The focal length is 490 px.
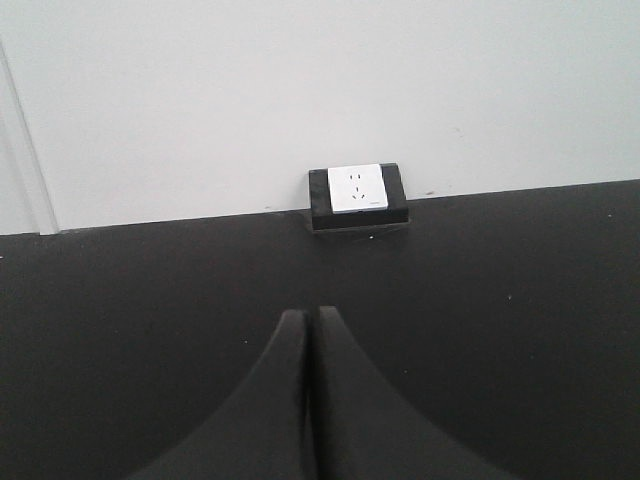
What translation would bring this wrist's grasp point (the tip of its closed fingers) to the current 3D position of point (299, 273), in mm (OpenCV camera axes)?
(-12, 44, 519)

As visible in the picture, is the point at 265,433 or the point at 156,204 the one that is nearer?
the point at 265,433

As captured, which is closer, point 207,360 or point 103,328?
point 207,360

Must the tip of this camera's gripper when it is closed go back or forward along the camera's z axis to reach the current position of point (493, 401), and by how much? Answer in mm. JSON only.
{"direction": "forward", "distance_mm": 294}

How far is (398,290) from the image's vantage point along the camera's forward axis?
0.582m

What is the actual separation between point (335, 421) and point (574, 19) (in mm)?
827

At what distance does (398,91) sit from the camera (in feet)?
2.509

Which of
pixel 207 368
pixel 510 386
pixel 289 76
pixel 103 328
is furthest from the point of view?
pixel 289 76

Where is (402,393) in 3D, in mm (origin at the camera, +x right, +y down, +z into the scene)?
(82, 155, 431)

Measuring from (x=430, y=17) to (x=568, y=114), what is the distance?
278 millimetres

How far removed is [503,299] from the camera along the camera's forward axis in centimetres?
54.9

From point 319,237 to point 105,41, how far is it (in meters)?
0.423

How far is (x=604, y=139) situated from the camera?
2.649ft

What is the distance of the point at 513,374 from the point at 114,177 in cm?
65.2

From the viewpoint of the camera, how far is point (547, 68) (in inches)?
29.80

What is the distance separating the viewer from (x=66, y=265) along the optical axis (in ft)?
2.336

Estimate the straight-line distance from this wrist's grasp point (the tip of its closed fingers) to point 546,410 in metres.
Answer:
0.364

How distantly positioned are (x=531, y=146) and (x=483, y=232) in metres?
0.209

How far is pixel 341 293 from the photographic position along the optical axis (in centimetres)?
58.8

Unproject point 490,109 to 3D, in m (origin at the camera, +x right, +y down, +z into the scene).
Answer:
(0.289, -0.171, 0.781)

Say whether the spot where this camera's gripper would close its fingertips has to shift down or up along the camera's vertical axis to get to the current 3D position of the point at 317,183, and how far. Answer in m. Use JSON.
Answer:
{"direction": "up", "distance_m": 0.084}

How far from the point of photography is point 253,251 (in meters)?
0.708

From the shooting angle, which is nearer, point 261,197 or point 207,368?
point 207,368

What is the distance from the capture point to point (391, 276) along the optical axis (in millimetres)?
613

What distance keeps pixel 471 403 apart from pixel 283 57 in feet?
1.773

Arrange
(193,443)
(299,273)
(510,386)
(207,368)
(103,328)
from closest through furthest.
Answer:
(193,443) → (510,386) → (207,368) → (103,328) → (299,273)

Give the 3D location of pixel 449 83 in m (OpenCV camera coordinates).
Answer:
(0.218, -0.207, 0.762)
